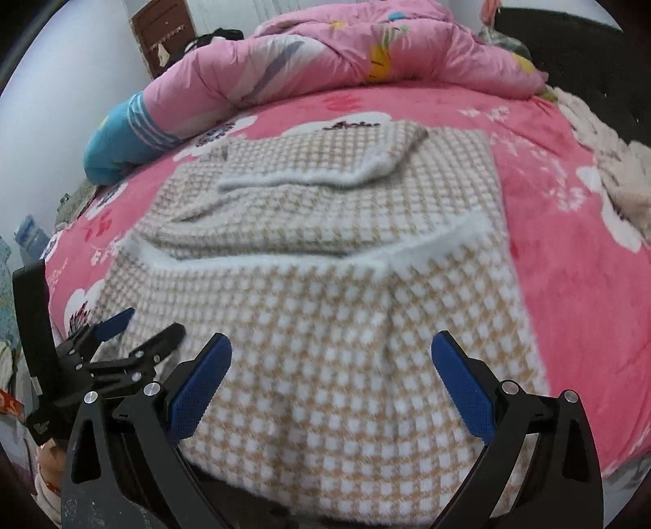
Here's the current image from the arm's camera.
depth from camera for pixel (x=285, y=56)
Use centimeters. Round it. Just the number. 48
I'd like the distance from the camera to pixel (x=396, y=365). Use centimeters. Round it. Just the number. 14
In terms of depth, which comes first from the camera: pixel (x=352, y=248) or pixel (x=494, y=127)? pixel (x=352, y=248)
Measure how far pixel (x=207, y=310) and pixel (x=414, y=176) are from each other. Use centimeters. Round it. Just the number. 21
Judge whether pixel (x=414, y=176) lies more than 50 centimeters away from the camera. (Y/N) N.
